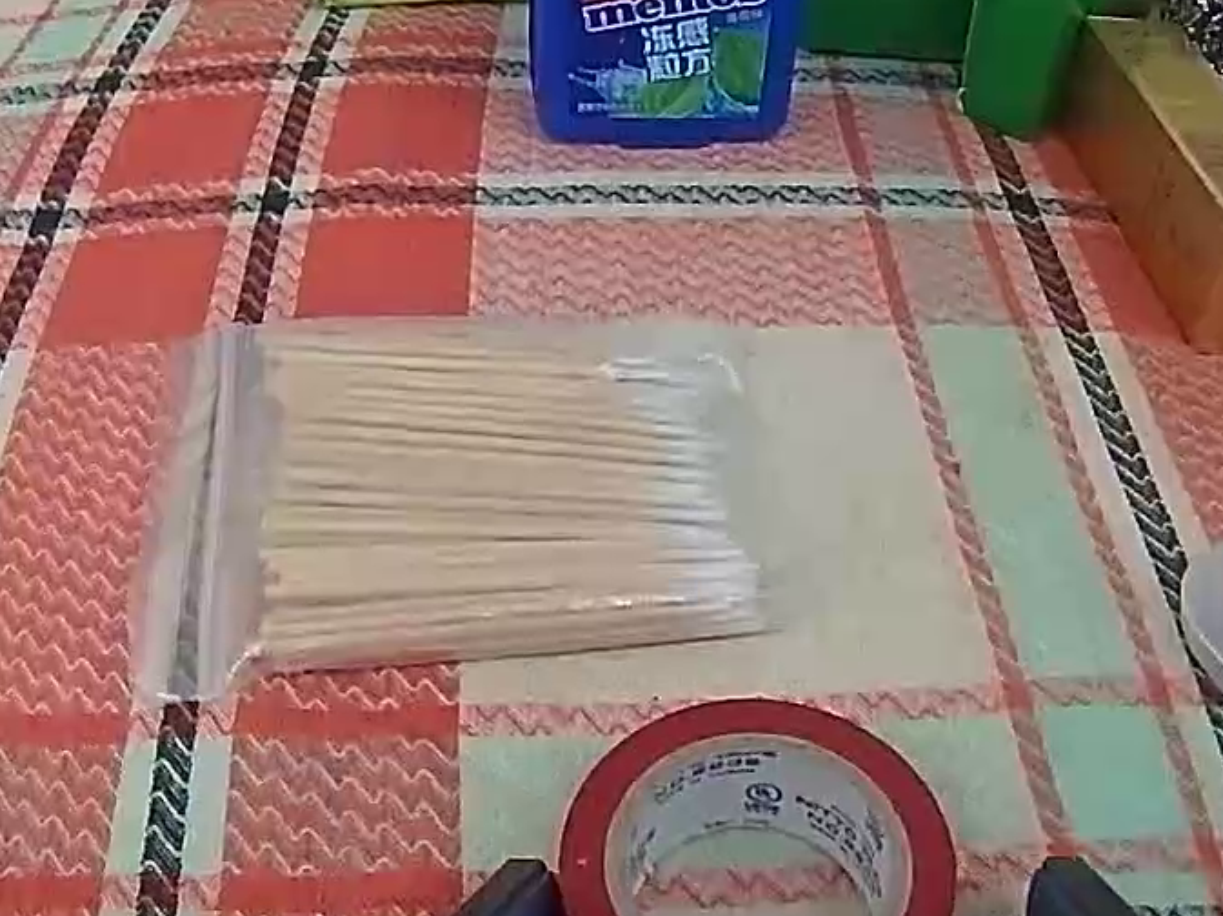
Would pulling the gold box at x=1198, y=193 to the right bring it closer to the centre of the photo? no
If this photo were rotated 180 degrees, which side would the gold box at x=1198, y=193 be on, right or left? left
